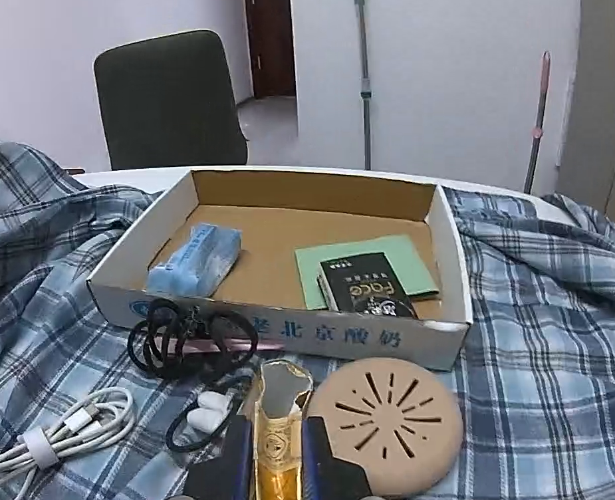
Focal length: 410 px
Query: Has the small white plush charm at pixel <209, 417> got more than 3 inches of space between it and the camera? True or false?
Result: true
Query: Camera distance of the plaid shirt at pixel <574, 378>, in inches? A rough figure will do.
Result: 9 inches
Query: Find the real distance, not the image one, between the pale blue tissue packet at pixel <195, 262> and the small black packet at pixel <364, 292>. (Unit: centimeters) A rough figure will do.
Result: 12 centimeters
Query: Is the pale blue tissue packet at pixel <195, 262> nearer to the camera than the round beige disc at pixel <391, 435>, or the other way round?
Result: the round beige disc
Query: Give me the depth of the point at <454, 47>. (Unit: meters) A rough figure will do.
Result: 1.17 meters
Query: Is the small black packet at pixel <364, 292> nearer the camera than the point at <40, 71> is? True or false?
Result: true
